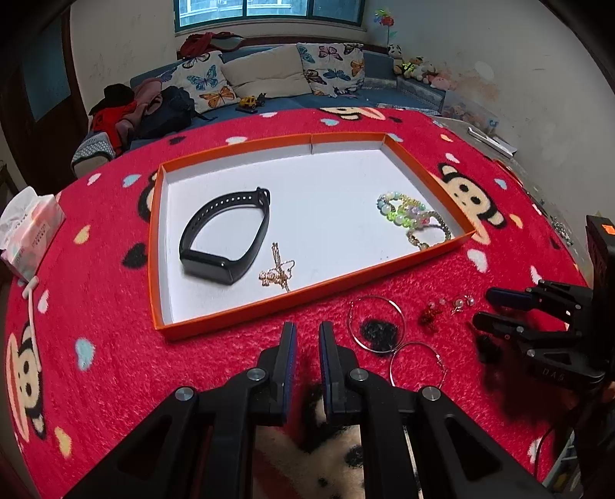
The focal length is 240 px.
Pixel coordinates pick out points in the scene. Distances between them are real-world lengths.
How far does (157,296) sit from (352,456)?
6.82 inches

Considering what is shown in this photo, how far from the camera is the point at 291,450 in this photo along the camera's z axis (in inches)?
4.63

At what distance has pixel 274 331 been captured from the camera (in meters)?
0.16

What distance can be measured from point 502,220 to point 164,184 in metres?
0.45

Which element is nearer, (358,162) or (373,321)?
(373,321)

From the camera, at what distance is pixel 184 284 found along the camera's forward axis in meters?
0.17

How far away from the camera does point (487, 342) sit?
16.6 centimetres

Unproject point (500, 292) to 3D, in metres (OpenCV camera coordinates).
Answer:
(0.193, 0.026, 0.178)

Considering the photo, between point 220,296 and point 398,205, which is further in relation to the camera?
point 398,205

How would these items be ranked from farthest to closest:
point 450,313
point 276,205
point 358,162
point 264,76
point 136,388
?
point 264,76 → point 358,162 → point 276,205 → point 450,313 → point 136,388

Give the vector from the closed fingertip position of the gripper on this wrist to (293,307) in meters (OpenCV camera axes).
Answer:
(-0.010, -0.004, 0.043)

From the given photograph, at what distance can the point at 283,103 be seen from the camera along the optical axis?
47.78 inches

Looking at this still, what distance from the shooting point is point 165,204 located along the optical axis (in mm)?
208

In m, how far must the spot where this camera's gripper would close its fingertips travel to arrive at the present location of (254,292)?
0.06

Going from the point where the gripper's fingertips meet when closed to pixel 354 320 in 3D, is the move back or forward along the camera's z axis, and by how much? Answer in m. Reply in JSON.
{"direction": "forward", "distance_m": 0.042}

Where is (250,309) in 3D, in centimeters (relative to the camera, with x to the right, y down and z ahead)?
(-3.6, 2.6, 14.2)

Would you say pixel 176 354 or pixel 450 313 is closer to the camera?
pixel 176 354

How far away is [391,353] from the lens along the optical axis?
160mm

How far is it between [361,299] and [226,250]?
11.8 cm

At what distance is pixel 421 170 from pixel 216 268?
0.26m

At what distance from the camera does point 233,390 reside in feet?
0.21

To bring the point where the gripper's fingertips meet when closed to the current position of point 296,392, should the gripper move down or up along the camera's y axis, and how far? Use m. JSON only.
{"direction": "down", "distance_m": 0.048}

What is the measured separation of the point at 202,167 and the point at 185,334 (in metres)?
0.19

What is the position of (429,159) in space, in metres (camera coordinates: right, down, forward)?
(0.196, -0.173, 0.317)

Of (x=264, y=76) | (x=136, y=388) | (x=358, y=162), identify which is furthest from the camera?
(x=264, y=76)

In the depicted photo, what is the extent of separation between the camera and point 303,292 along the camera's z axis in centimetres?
15.0

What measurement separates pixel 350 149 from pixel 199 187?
0.666 ft
